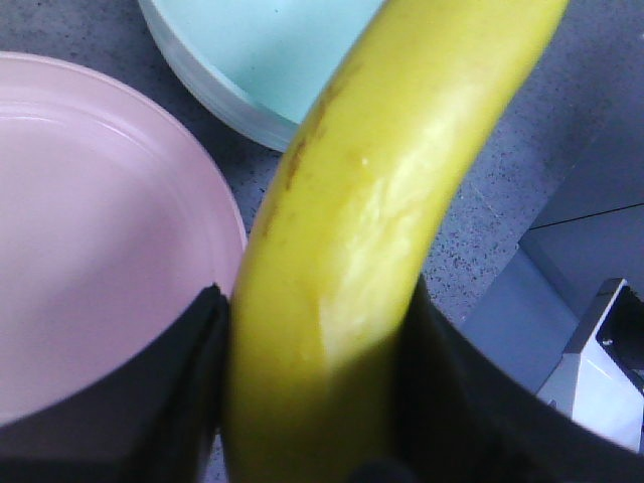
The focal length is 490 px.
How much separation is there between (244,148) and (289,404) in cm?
20.7

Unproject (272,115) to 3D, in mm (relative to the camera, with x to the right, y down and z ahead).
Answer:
(-20, -40, 190)

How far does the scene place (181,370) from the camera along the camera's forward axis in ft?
0.268

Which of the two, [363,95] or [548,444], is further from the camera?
[363,95]

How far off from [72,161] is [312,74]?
0.145 metres

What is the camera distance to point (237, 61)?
0.936 feet

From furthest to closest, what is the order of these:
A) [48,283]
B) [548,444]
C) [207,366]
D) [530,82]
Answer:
[530,82], [48,283], [207,366], [548,444]

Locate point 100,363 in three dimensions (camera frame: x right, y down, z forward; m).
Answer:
(-0.103, 0.067, 0.231)

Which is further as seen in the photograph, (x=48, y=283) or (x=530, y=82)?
(x=530, y=82)

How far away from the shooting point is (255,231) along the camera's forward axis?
0.109 metres

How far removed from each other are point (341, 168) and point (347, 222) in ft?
0.036

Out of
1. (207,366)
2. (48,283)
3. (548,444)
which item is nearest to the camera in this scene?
(548,444)

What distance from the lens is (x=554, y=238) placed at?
1313 mm

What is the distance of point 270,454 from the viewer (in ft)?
0.328

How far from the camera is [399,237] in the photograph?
0.102 metres

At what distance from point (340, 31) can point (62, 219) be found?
200 millimetres

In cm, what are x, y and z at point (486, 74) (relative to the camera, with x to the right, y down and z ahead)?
(3.5, -3.1, 10.5)

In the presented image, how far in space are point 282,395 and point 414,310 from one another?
3.5cm

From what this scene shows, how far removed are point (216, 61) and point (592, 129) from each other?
31.9cm

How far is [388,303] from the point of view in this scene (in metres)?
0.103

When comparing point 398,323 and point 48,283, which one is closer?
point 398,323

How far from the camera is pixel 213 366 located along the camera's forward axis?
0.099 metres

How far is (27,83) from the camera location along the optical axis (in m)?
0.229
